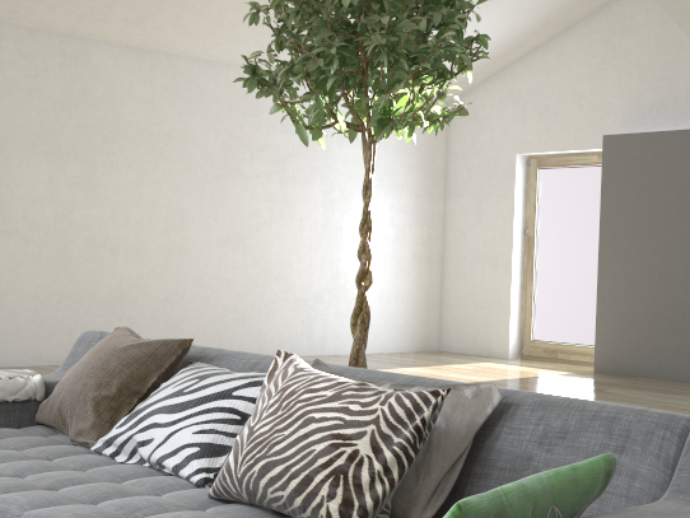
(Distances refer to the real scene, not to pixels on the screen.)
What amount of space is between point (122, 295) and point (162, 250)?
1.87 feet

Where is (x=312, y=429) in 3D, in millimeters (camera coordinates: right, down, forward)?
(-67, 351, 2317)

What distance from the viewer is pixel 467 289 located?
12353 millimetres

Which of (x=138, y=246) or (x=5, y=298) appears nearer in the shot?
(x=5, y=298)

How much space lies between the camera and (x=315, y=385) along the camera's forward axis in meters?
2.43

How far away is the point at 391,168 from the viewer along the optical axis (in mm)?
12061

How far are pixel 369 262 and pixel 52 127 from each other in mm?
6507

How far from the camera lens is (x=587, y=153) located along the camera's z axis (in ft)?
37.7

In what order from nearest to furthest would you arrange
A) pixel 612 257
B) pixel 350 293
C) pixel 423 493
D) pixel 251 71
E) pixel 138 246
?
pixel 423 493, pixel 251 71, pixel 138 246, pixel 612 257, pixel 350 293

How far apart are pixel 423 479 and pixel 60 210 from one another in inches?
299

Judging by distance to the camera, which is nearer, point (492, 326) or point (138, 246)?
point (138, 246)

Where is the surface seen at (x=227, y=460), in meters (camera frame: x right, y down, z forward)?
(-0.26, 0.44, 2.49)

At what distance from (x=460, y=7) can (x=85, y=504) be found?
1792 mm

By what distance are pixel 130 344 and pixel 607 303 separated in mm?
7992

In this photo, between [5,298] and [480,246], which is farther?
[480,246]

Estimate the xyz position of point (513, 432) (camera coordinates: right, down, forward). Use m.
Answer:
(0.36, 0.37, 2.40)

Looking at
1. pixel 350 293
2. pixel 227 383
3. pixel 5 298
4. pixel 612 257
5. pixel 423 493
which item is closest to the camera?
pixel 423 493

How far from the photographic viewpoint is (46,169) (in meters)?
9.34

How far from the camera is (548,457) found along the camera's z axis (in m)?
2.31

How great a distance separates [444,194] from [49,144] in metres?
4.86

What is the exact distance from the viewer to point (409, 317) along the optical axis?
1229cm

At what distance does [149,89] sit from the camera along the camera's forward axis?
394 inches

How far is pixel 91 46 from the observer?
9595 mm
